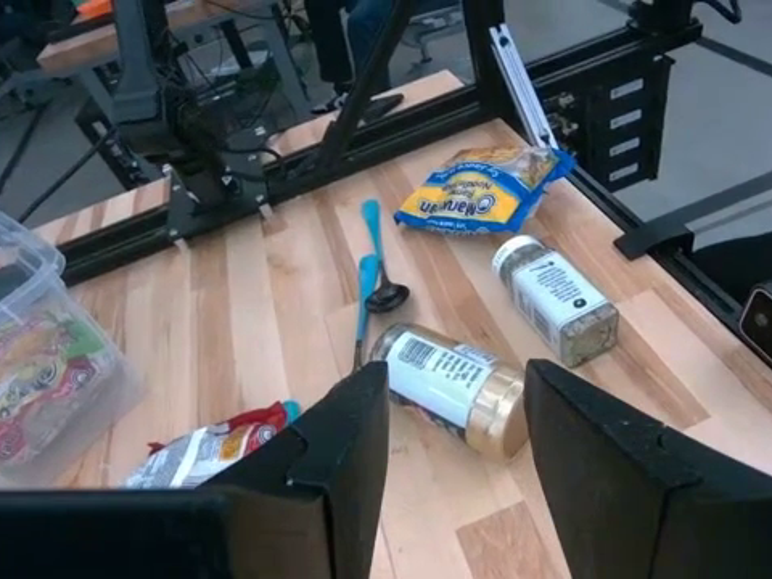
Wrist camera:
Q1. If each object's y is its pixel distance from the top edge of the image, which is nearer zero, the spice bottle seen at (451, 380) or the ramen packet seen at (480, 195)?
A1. the ramen packet

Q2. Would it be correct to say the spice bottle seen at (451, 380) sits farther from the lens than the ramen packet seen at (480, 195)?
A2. no

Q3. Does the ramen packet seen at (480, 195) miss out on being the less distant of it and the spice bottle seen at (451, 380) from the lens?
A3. yes

